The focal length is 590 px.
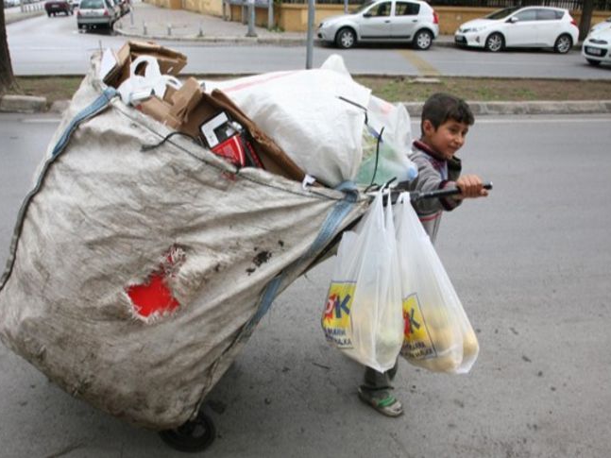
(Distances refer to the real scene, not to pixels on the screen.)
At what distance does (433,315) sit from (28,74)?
36.4 feet

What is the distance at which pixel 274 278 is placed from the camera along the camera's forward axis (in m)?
2.00

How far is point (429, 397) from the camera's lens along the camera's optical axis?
8.87 ft

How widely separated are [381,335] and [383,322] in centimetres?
5

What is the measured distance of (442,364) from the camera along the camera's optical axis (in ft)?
7.04

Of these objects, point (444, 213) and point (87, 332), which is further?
point (444, 213)

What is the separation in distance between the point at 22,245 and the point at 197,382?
2.68 ft

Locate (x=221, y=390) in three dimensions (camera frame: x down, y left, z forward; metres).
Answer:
(0.73, 0.38, 2.65)

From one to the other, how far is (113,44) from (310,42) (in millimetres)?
10619

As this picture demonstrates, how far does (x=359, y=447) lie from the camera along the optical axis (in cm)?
239

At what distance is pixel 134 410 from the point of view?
6.67 feet

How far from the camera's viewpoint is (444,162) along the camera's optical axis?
2495 mm

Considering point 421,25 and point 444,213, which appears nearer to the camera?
point 444,213

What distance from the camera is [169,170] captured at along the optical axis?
6.19 feet

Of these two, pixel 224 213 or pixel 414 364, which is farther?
pixel 414 364

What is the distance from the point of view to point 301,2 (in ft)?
70.3

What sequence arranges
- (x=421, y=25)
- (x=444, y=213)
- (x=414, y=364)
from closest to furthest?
(x=414, y=364) < (x=444, y=213) < (x=421, y=25)

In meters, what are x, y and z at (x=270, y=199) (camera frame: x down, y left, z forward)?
(-0.10, 0.11, 1.92)

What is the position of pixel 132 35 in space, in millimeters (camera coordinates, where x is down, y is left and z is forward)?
(-6975, 6225, 21111)

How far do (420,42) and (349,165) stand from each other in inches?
655

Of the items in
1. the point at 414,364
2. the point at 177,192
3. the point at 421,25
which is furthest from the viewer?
the point at 421,25

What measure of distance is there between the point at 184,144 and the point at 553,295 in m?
2.72

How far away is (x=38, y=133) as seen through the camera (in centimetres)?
691
